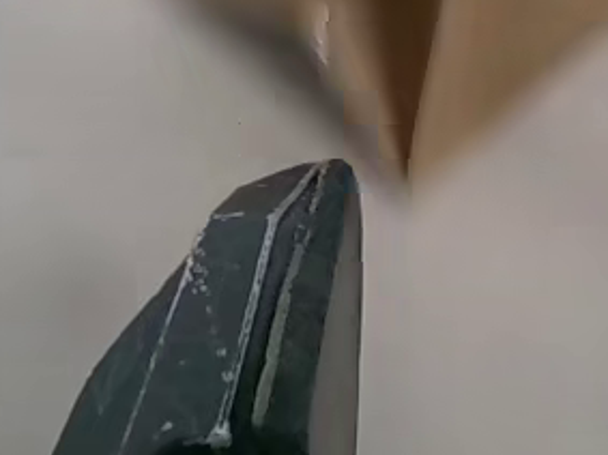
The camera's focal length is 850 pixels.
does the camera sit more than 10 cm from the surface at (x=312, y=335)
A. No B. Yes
A
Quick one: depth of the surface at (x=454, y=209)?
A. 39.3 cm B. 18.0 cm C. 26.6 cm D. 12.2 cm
B
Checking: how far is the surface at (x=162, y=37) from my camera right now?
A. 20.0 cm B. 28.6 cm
A
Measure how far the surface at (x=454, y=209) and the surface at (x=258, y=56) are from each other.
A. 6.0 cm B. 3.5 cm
A
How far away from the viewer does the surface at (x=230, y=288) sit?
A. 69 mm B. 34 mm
A
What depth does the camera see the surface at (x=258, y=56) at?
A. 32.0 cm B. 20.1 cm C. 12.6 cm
B
